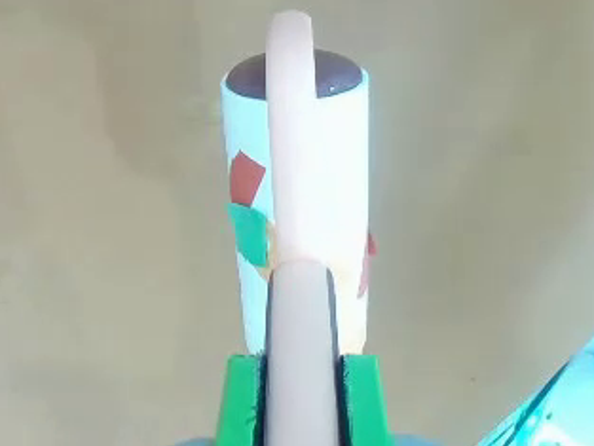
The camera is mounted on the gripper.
> What distance is the point at (18, 363) from the camera at?
295 mm
> Report the depth value at the point at (386, 126).
387 mm
> Judging from the image, how far is the point at (18, 363) from the point at (450, 317)?
302 mm
> I need the actual distance from the point at (570, 226) to the point at (458, 376), not the on-screen one.
161 mm
> Depth of the point at (581, 315) from the viewer?
617 mm
> Tell me the distance from the viewpoint to the point at (450, 317).
481 mm
> Please determine how far apart the point at (238, 90) and the point at (581, 315) are.
542 mm
> Guess how far the point at (238, 90) is from the lens.
174 mm
